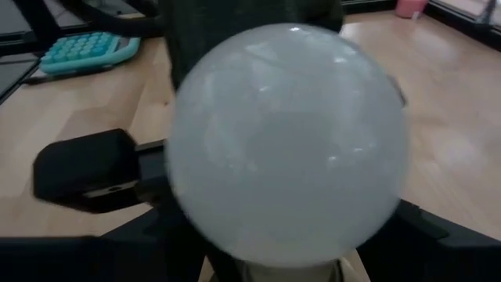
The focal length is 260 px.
Judging by the image, how wide do you think the bulb is (inches)? -> 2.4
Estimate how far from the lens the bulb is. [inches] -> 2.3
